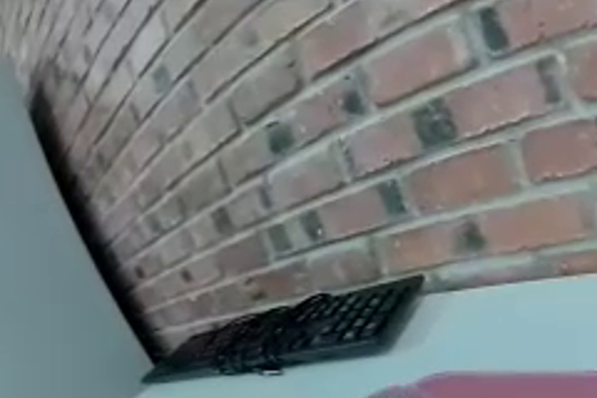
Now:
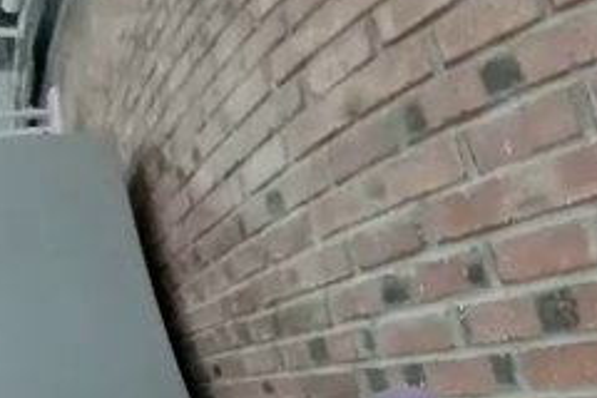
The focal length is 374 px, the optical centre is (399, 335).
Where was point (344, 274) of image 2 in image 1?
[232, 134]
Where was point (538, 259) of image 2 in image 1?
[408, 74]
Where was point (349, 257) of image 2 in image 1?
[234, 114]
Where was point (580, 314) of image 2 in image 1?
[457, 123]
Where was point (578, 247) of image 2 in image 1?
[445, 54]
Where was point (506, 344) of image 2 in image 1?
[390, 170]
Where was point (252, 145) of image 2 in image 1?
[135, 28]
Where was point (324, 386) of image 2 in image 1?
[234, 257]
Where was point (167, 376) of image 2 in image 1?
[91, 288]
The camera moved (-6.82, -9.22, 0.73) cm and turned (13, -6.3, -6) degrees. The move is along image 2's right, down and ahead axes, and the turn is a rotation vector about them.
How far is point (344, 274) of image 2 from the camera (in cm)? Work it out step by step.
In image 1: (232, 134)
Lens distortion: too large to triangulate
Estimated depth: about 49.3 cm
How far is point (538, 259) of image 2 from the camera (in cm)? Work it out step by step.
In image 1: (408, 74)
Lens distortion: too large to triangulate
Estimated depth: about 35.0 cm
